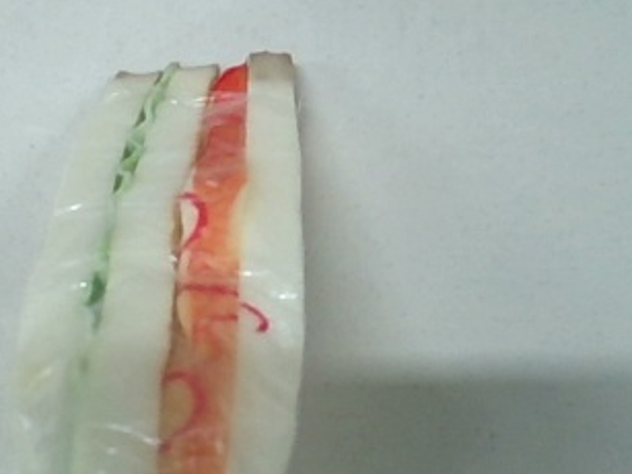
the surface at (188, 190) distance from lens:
154 mm.
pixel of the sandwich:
(171, 369)
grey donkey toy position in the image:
Grey donkey toy not found.
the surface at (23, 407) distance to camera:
124 mm.
